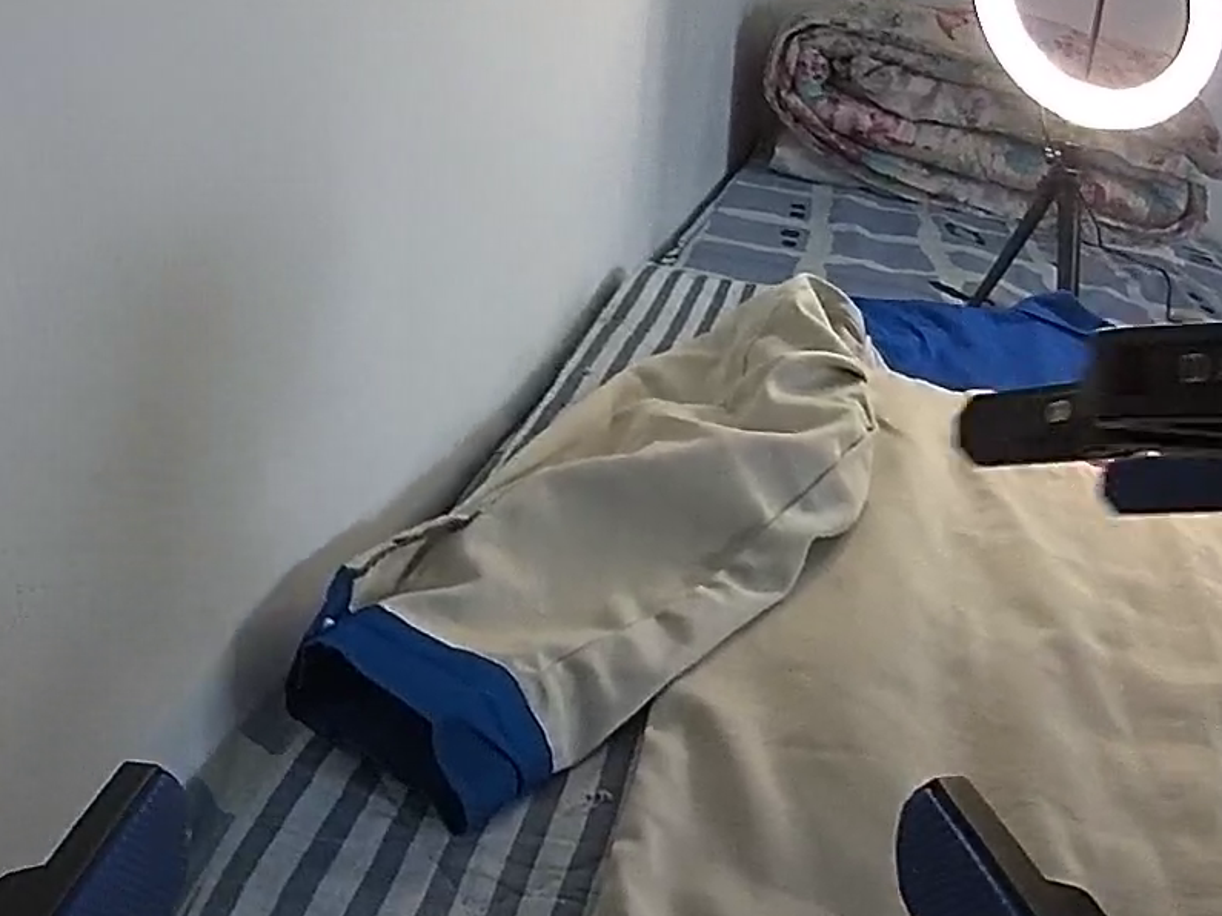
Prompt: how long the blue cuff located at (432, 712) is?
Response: 104 millimetres end to end.

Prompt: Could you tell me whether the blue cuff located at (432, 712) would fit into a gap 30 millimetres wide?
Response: No

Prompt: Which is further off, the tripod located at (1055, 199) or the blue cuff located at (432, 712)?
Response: The tripod sits farther back.

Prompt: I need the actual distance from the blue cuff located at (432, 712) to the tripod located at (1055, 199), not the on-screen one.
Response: 816 millimetres or so.

